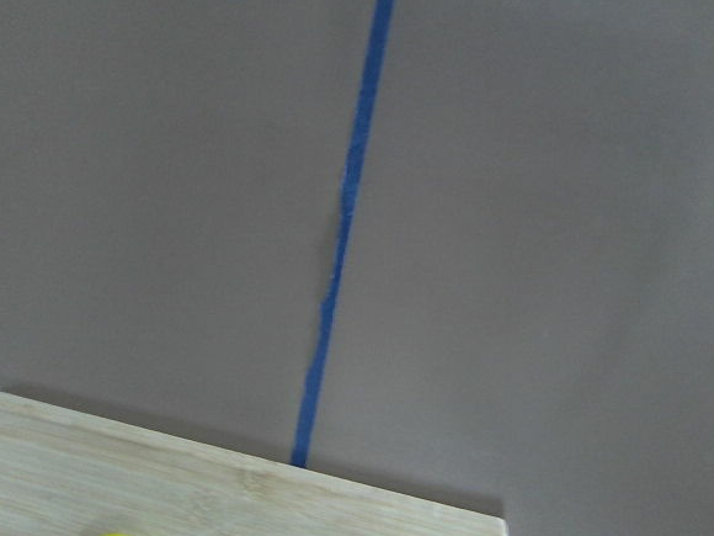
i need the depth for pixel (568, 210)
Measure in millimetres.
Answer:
303 mm
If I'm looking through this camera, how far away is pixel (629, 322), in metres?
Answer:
0.305 m
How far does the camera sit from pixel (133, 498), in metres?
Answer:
0.356 m
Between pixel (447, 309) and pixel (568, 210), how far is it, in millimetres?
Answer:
85 mm
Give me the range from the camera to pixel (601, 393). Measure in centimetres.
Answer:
31.3 cm
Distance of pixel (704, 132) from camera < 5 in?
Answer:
No
